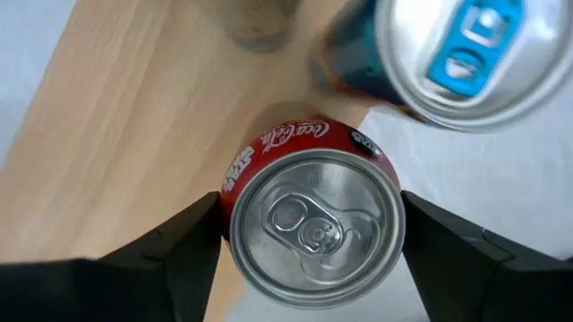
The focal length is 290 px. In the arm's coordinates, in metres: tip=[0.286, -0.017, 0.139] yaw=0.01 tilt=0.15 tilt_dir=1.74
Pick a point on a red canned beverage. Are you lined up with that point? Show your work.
Red canned beverage: pixel (313, 207)
Where the gripper would land: (314, 210)
Offset right in the image ≈ -0.001 m
Offset up in the image ≈ 0.009 m
Image right, in the arm's axes = (cos(yaw), sin(yaw)) = (cos(0.01), sin(0.01)) = (1.000, 0.010)
Image up, in the arm's axes = (-sin(yaw), cos(yaw)) = (-0.010, 1.000)
Move = offset right * image right + offset up * image up = -0.001 * (1.000, 0.010) + 0.009 * (-0.010, 1.000) = (-0.001, 0.009) m
Goal = tip + move = (0.286, -0.017) + (-0.001, 0.009) = (0.285, -0.008) m
Length of the move = sqrt((-0.001)^2 + 0.009^2) = 0.009 m
Lined up (within 0.02 m)? 0.009 < 0.02, so yes
